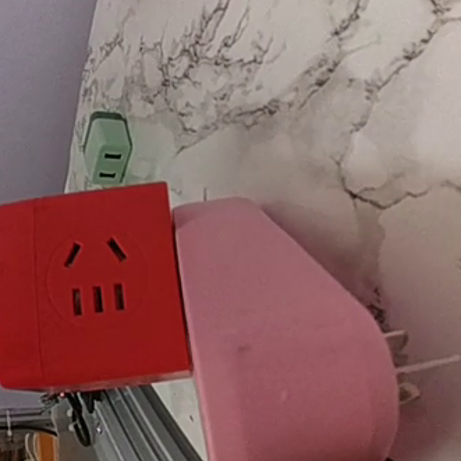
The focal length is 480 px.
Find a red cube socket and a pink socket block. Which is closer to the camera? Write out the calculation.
Red cube socket: at (85, 282), depth ≈ 13.1 cm
Pink socket block: at (295, 382), depth ≈ 7.2 cm
Depths: 7.2 < 13.1
Answer: pink socket block
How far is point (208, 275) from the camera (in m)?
0.103
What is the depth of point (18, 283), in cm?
12.8
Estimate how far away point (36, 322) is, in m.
0.126
